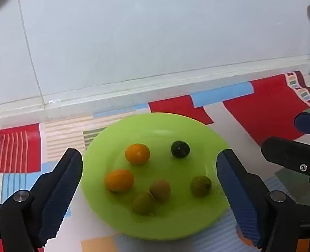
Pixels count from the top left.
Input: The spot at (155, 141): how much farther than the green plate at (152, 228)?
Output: Around 4.5 in, I think.
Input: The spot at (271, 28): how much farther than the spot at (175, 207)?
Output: Around 5.5 in, I think.
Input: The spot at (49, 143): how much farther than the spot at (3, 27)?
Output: Around 3.8 in, I think.
